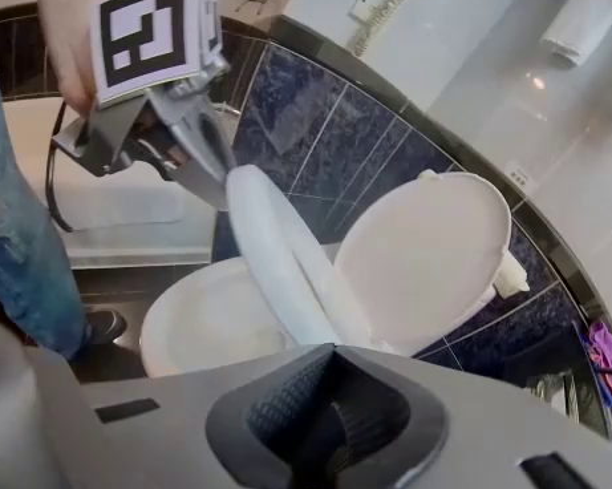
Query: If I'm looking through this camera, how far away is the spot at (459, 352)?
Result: 49.3 cm.
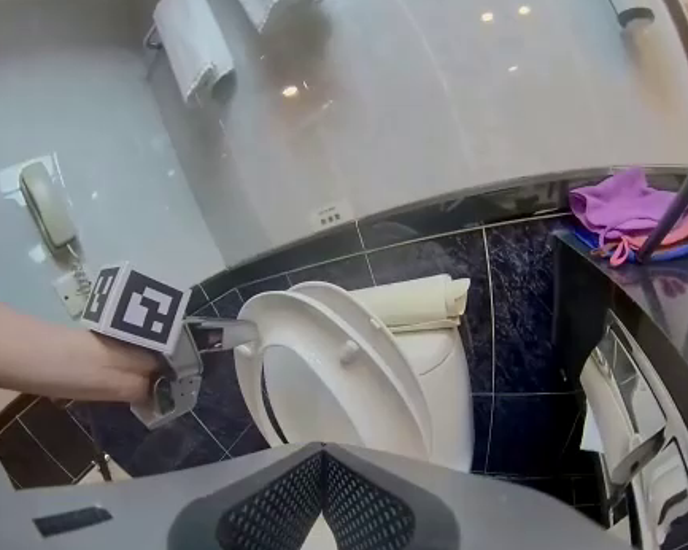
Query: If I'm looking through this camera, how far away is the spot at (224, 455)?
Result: 54.1 cm.
